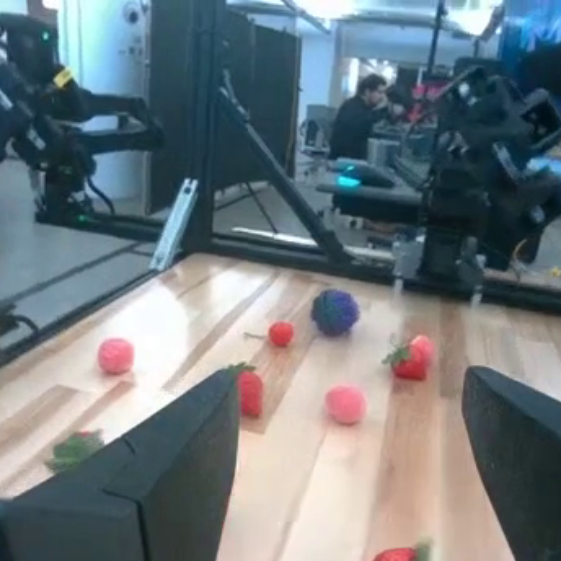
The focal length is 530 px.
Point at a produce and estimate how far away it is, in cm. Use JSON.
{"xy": [344, 401], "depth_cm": 42.1}
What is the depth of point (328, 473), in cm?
36.7
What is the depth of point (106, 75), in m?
4.175
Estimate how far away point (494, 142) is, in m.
0.540
